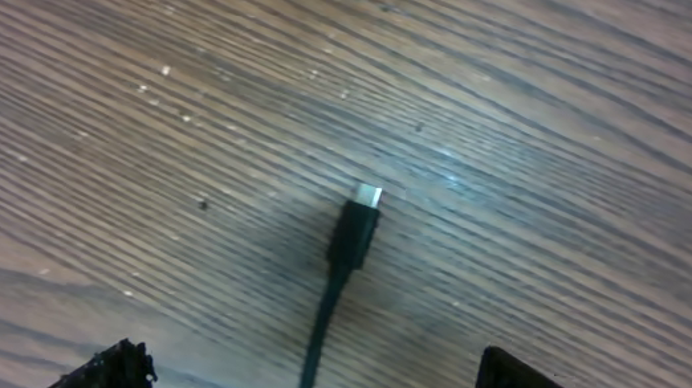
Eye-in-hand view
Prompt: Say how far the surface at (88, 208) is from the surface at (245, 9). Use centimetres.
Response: ~9.2 centimetres

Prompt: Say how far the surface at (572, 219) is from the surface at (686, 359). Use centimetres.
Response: ~5.6 centimetres

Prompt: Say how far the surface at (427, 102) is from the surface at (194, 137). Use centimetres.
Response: ~8.3 centimetres

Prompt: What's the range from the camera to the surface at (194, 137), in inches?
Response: ~5.9 inches

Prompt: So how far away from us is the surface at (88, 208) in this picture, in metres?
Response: ~0.148 metres

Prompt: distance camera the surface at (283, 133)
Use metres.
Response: ~0.151 metres

